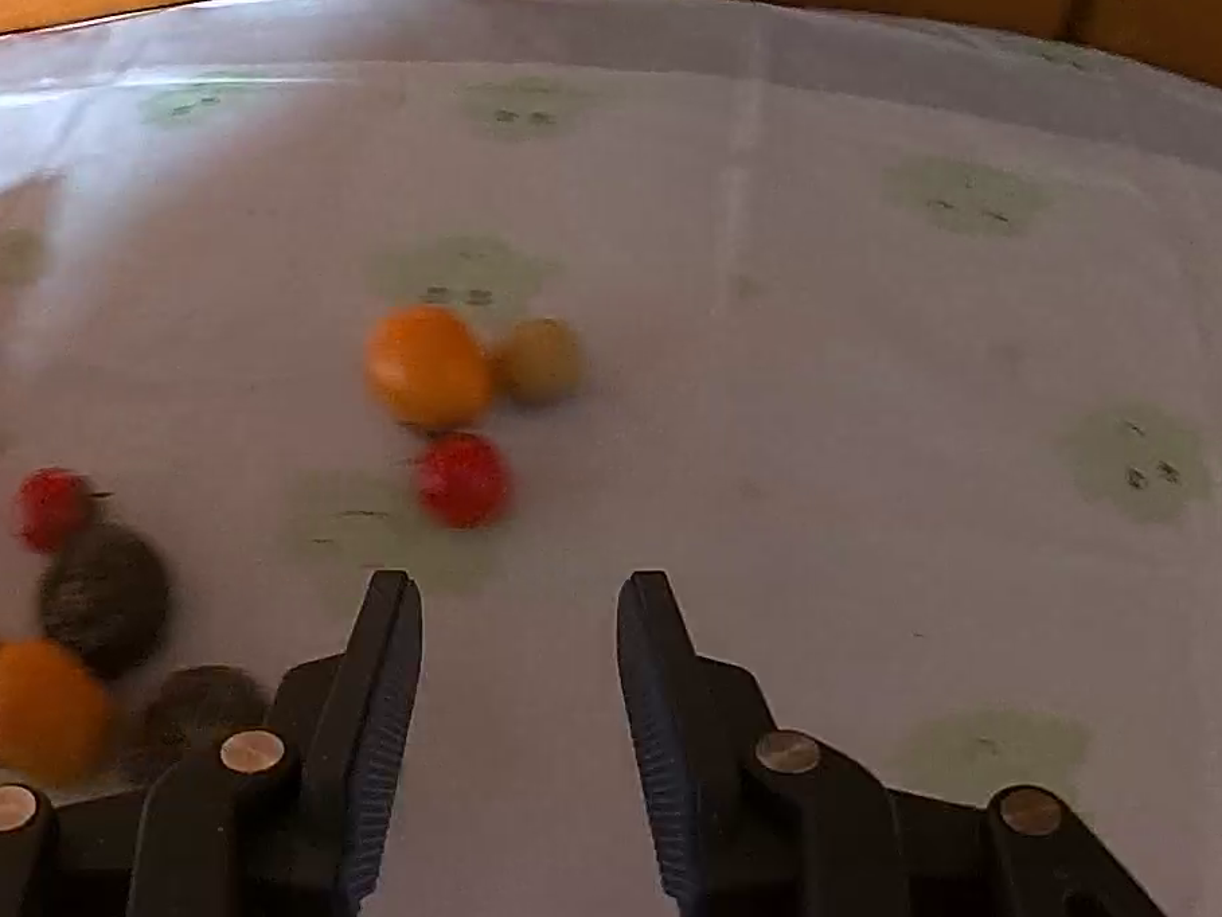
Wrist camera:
Is the tan fruit near (539, 358) narrow enough for a parallel gripper with a 0.44 inches stroke? (yes/no)
Answer: no
In camera terms, the target is the red fruit near (463, 479): what left/right, up/down and forward/back move should the tan fruit near (539, 358) make to get there?
Answer: 0.8 inches left, 1.3 inches down, 0.8 inches back
Does the red fruit near (463, 479) exceed the width that fits between gripper fingers opened to 2 inches? (yes/no)
Answer: no
